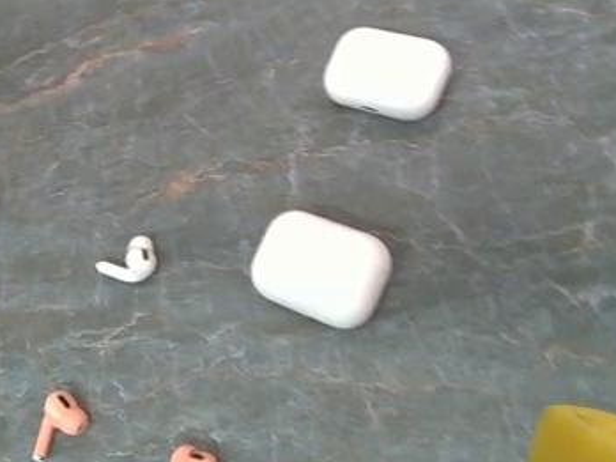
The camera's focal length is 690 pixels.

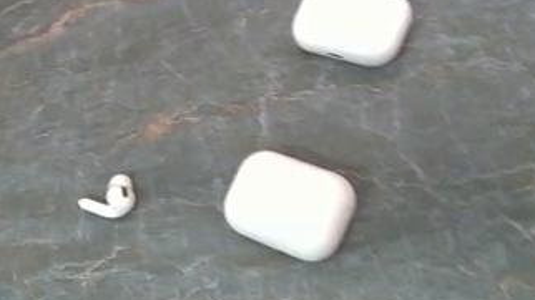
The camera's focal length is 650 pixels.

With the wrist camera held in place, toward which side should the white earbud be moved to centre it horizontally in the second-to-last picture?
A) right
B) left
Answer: A
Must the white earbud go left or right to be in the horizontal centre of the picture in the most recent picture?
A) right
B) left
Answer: A
